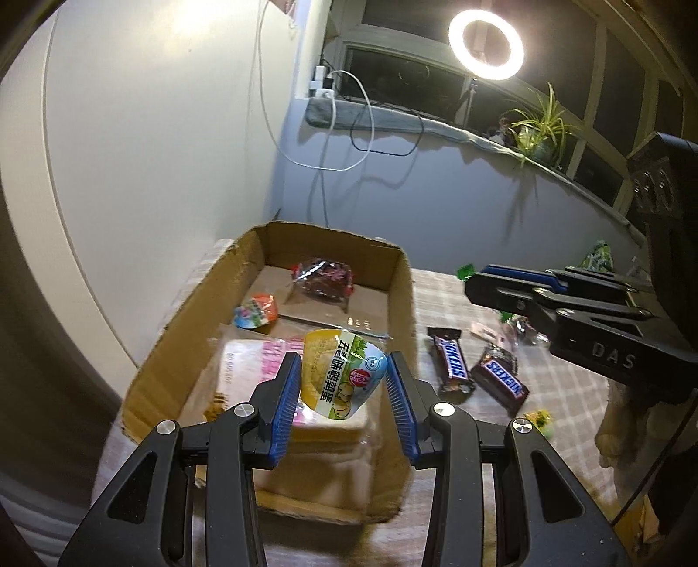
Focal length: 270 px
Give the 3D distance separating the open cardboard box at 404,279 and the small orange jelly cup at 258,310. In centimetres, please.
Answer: The vector from the open cardboard box at 404,279 to the small orange jelly cup at 258,310 has a length of 14 centimetres.
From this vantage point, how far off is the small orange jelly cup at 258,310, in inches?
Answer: Seen from the camera, the small orange jelly cup at 258,310 lies at a depth of 9 inches.
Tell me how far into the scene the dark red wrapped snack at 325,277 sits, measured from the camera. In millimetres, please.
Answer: The distance from the camera to the dark red wrapped snack at 325,277 is 274 millimetres.
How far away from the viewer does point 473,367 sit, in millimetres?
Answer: The camera is separated from point 473,367 by 240 millimetres.
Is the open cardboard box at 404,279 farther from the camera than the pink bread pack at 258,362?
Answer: yes
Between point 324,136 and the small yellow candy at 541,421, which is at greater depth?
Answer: Of point 324,136 and the small yellow candy at 541,421, the one farther from the camera is point 324,136.
